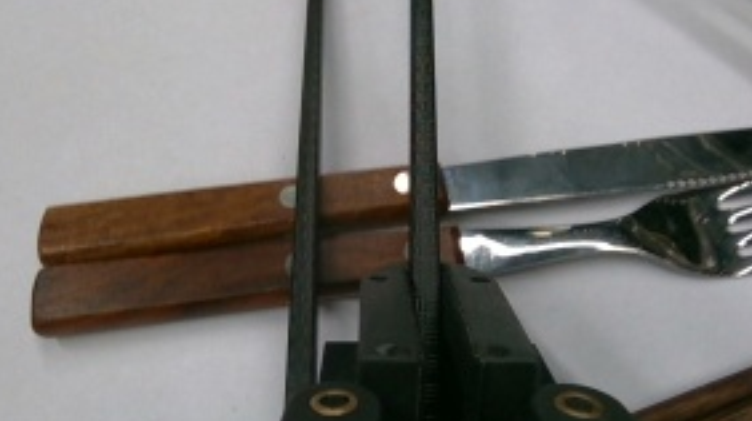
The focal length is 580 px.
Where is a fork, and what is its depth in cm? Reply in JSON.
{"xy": [732, 230], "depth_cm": 13.2}
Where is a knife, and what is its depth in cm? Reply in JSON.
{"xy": [164, 222], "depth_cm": 13.4}
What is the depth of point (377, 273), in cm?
10.2
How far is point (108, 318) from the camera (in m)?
0.126
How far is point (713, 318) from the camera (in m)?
0.128
